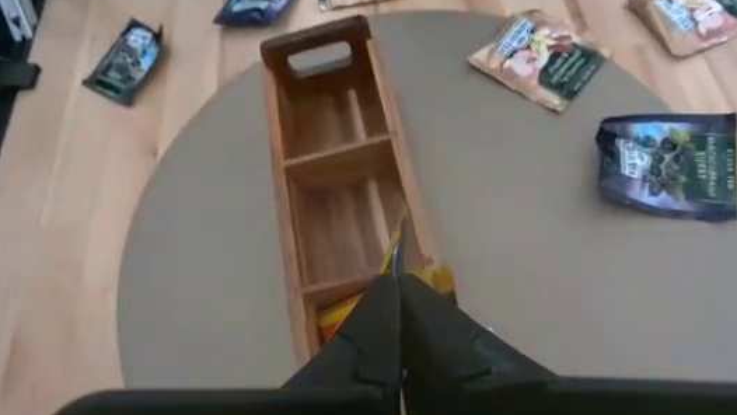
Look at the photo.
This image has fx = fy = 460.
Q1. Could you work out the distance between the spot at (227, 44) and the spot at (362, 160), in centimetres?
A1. 19.6 centimeters

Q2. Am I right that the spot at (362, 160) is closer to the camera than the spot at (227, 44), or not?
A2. yep

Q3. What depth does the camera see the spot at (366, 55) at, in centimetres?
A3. 29.7 centimeters

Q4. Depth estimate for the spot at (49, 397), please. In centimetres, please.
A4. 27.4 centimeters

